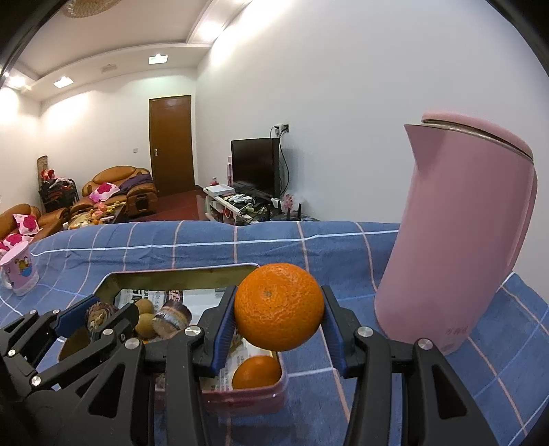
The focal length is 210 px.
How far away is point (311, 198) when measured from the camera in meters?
1.441

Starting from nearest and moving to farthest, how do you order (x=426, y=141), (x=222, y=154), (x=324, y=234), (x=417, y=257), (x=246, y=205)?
(x=426, y=141) → (x=417, y=257) → (x=324, y=234) → (x=246, y=205) → (x=222, y=154)

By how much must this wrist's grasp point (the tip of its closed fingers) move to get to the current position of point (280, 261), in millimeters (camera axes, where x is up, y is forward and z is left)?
(5, 139, -3)

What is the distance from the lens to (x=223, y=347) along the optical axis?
0.076 metres

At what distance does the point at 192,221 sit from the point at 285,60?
5.479 feet

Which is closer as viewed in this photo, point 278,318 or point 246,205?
point 278,318

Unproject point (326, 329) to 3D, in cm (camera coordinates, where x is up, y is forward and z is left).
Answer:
(-4.4, 9.1, -2.3)

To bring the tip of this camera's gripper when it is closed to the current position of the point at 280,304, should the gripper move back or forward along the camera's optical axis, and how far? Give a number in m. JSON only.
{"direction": "back", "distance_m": 0.040}

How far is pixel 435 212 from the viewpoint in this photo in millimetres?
129

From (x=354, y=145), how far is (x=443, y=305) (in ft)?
3.632

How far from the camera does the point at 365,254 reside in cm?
27.1

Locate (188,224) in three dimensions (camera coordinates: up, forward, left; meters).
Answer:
(0.018, 0.298, 0.133)

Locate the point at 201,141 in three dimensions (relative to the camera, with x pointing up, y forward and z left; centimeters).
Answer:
(176.8, 349.0, 140.9)

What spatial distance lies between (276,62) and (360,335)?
1960mm

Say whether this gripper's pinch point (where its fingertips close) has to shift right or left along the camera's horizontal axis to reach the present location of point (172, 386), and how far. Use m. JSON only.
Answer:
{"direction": "left", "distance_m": 0.032}

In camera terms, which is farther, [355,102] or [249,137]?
[249,137]

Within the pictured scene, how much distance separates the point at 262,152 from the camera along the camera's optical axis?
1.558 m

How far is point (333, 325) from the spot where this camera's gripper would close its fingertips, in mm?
53

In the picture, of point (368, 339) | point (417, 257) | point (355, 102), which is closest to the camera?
point (368, 339)

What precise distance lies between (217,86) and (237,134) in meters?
1.126

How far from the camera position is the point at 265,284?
0.097m

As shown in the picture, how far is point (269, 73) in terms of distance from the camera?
4.776 feet

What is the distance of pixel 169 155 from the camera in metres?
3.644

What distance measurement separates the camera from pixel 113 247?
0.269 m

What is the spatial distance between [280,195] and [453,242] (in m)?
1.561

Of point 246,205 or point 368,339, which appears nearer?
point 368,339

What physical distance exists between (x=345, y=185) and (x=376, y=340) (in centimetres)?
121.3
